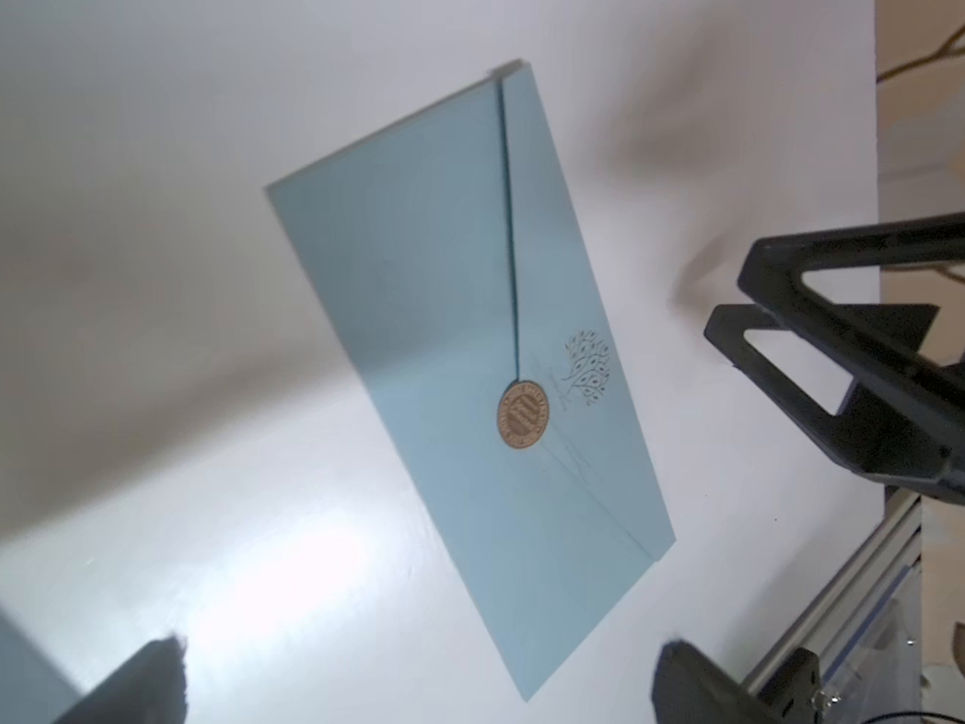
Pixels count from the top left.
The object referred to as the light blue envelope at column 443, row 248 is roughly 221 millimeters long.
